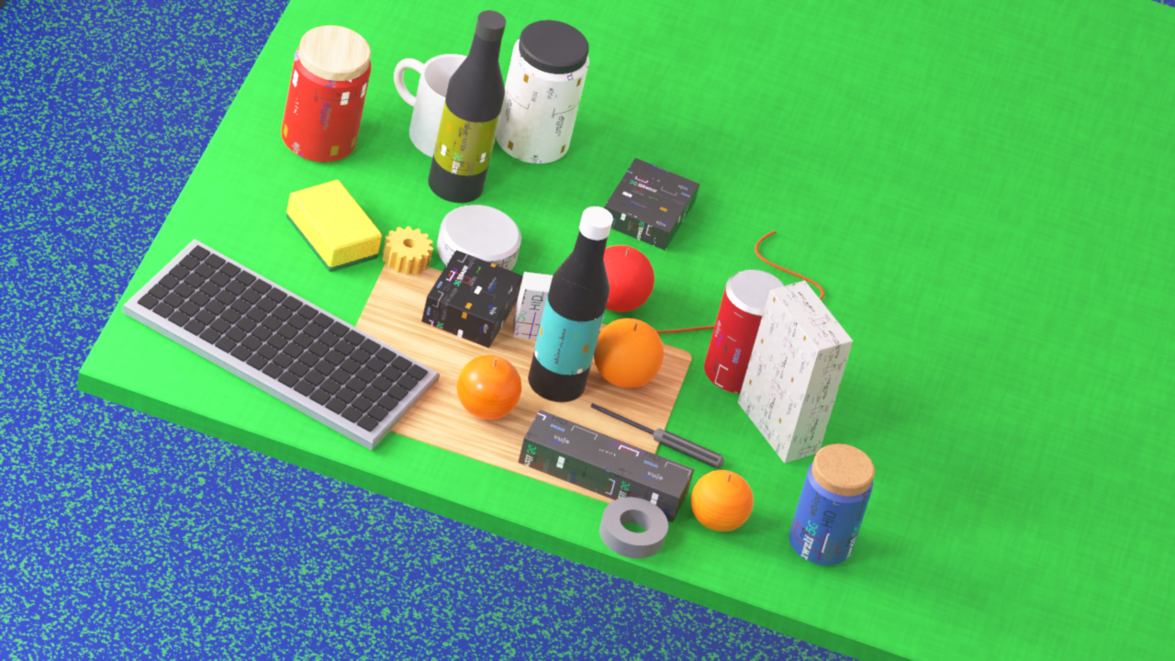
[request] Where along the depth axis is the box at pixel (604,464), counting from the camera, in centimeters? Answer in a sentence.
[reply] The box at pixel (604,464) is at a depth of 476cm.
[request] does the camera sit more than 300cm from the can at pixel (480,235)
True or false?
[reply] True
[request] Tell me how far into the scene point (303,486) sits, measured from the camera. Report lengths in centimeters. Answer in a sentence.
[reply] The camera sees point (303,486) at a depth of 583cm.
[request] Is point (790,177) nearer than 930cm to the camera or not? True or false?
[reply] True
